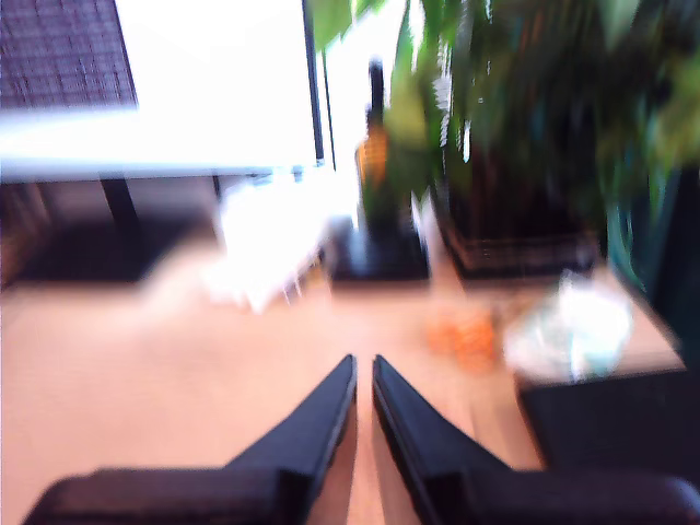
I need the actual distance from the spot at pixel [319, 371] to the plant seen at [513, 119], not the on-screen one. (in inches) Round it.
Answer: Approximately 10 inches
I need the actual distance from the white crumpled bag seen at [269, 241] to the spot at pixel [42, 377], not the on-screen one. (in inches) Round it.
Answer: Approximately 9 inches
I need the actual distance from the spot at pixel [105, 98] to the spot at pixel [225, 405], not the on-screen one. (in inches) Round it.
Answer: Approximately 11 inches
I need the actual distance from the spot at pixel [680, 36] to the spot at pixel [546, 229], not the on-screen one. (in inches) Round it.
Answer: Approximately 9 inches
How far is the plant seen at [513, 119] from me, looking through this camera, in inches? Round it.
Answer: Approximately 16 inches
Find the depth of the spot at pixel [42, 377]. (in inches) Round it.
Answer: Approximately 16 inches
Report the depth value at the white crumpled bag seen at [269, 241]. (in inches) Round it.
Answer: Approximately 19 inches
